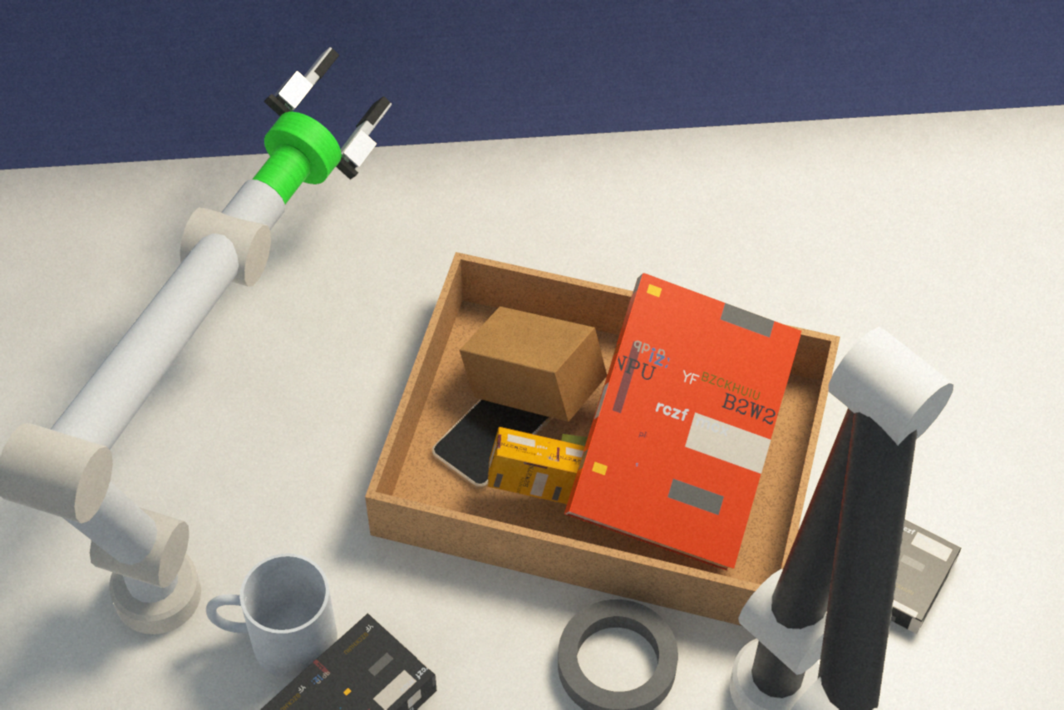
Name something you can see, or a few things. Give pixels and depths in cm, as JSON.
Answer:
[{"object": "book", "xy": [684, 422], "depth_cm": 178.7}]

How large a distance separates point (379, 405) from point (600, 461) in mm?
275

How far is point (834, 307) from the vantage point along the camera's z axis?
1.99 metres

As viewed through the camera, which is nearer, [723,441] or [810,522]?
[810,522]

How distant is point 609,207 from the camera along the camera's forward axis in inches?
81.39

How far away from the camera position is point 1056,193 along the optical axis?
2.08 metres

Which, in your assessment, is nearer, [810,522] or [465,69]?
[810,522]

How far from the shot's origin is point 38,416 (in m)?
1.91

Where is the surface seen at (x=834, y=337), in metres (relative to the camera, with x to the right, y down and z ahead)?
(0.301, -0.018, 1.880)

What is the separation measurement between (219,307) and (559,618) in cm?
50.7

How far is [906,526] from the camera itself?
5.949 ft

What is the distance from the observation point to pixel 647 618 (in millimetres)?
1762

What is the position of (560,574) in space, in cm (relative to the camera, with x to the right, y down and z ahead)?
(2.7, 20.9, 179.7)

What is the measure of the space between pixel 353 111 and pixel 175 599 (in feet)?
1.95

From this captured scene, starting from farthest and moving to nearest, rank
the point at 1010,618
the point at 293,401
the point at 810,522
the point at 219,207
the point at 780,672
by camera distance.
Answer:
the point at 219,207 → the point at 293,401 → the point at 1010,618 → the point at 780,672 → the point at 810,522

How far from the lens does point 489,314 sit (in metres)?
1.98

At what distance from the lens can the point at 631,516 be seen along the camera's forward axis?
5.770ft

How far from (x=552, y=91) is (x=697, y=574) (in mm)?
604
